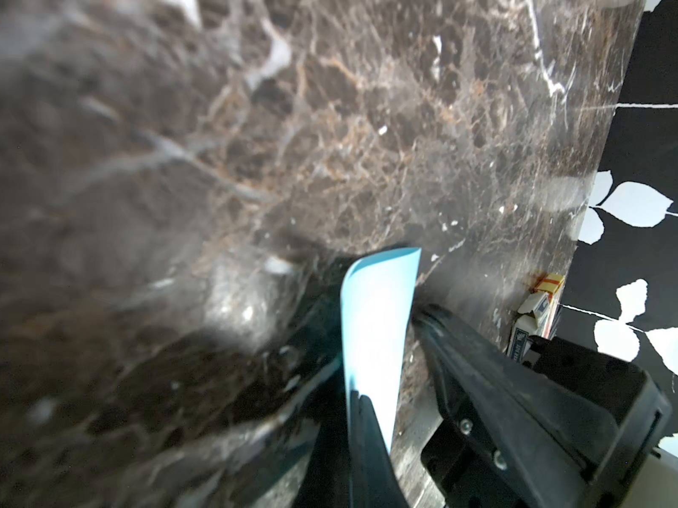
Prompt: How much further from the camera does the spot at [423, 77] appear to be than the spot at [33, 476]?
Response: Roughly 40 mm.

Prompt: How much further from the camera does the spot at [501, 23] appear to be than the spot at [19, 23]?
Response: Roughly 78 mm.

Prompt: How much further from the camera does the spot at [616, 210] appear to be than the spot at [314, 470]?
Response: Roughly 471 mm.

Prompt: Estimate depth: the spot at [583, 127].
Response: Roughly 299 mm.

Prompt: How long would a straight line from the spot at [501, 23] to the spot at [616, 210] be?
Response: Roughly 644 mm.

